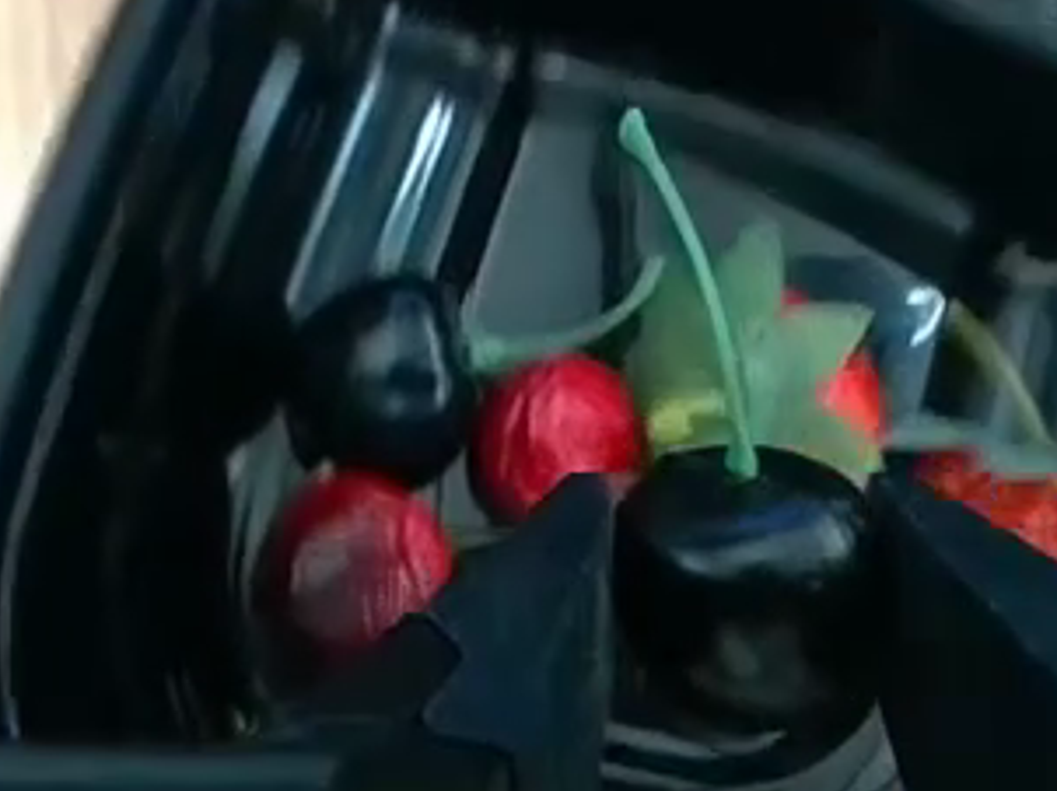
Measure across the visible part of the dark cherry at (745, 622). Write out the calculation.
Actual size ≈ 2.2 cm
Edge pixels: (745, 481), (745, 733)
Apparent size = 733 - 481 = 252 px
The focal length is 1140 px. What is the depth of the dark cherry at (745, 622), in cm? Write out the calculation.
Depth = focal length · actual size / apparent size = 1140 · 2.2 / 252 = 10.0 cm
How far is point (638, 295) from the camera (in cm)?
16.4
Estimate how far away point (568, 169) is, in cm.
17.5
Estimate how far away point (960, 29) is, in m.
0.16
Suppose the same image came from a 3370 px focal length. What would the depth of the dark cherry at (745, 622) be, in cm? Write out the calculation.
Depth = focal length · actual size / apparent size = 3370 · 2.2 / 252 = 29.4 cm
